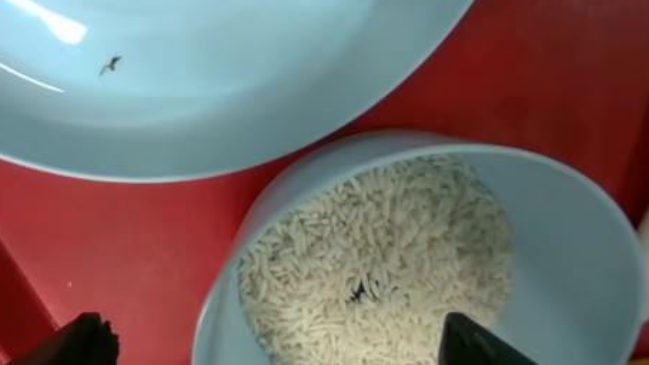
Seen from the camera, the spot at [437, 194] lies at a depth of 5.8 inches.
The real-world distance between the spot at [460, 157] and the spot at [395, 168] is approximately 0.8 inches.
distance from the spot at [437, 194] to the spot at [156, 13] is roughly 3.8 inches
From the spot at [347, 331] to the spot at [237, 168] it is 2.8 inches.
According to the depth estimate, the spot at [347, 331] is 6.3 inches from the camera.
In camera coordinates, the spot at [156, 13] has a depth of 4.6 inches.
